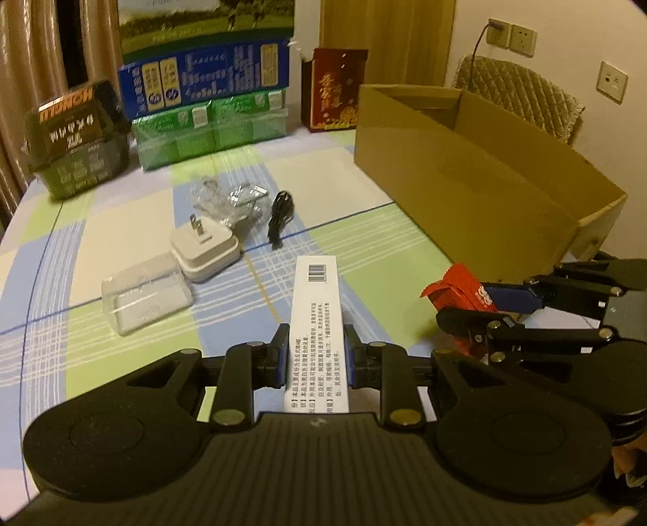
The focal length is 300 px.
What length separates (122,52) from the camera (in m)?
0.286

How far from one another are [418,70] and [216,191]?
2.698 ft

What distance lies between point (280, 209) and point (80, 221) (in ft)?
1.002

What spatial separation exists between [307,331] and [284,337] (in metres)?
0.014

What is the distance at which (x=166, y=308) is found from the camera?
0.253m

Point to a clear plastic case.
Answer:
(146, 297)

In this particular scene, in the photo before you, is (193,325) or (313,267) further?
(193,325)

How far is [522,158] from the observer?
35.8cm

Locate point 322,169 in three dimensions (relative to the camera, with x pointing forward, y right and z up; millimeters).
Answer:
(434, 5, 131)

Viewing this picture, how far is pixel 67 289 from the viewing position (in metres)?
0.255

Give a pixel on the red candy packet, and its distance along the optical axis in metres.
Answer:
[457, 289], 0.172 metres

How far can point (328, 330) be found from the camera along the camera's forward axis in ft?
0.448

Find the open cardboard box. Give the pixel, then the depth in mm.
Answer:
[465,178], 248 mm

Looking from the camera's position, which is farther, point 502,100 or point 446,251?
point 502,100

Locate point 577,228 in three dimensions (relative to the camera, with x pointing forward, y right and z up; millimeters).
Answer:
(153, 182, 20)

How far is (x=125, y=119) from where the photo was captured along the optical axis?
0.373m

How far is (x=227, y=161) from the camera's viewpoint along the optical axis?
17.68 inches

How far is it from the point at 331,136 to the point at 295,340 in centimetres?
46.9

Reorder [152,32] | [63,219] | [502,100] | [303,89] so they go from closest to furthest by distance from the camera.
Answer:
[152,32], [63,219], [303,89], [502,100]

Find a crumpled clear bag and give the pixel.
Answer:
[231,198]

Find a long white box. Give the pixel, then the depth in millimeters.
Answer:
(318, 320), 142 millimeters

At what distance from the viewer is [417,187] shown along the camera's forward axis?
324 millimetres

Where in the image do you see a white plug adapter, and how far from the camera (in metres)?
(204, 249), 0.271 metres
